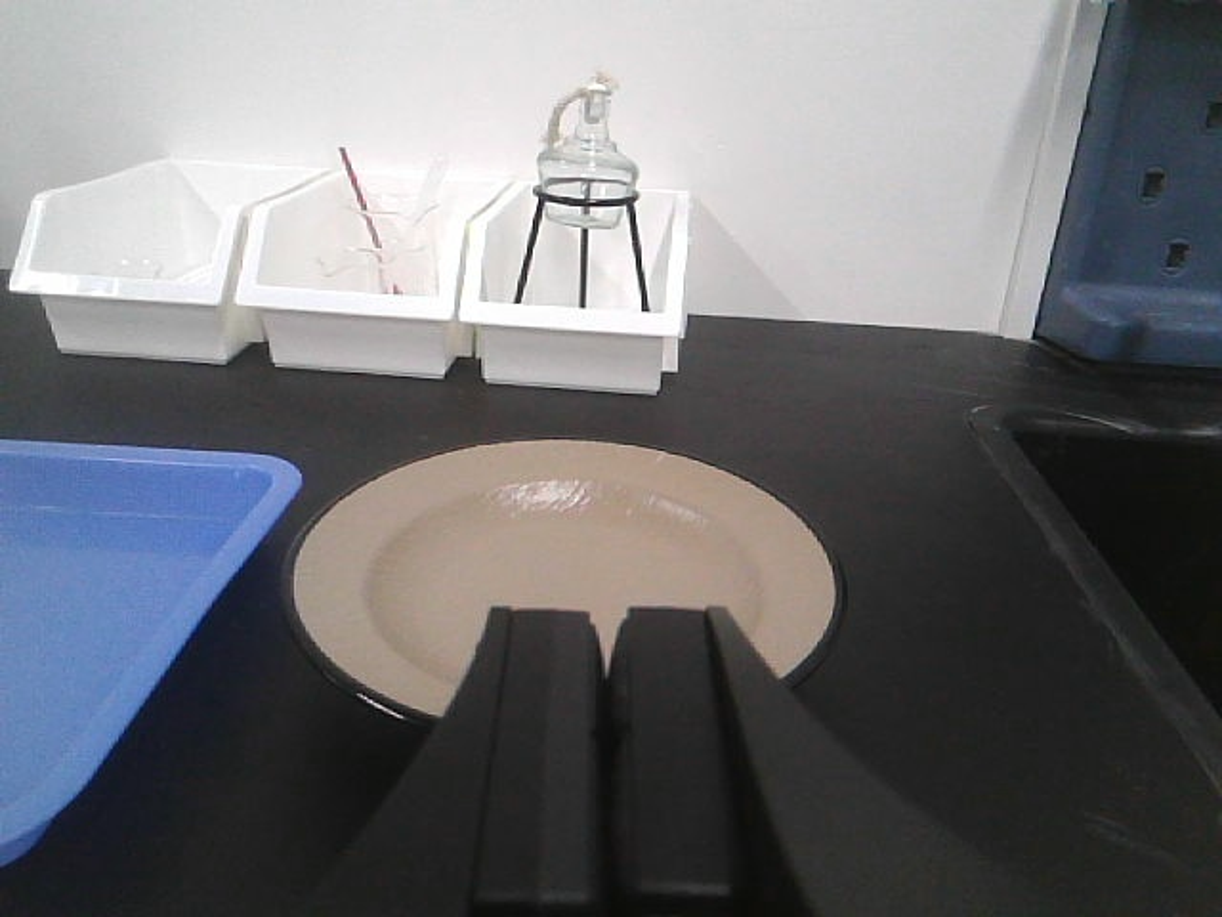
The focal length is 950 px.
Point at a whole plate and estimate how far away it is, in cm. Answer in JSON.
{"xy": [564, 554], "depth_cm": 43.4}
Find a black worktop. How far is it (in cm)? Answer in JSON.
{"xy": [898, 440], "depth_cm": 63.0}
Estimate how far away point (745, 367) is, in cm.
74.6
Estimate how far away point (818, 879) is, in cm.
6.6
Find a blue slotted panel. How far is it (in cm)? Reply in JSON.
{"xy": [1146, 172], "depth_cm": 76.4}
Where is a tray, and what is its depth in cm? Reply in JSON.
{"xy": [96, 554], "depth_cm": 46.6}
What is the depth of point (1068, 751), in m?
0.368
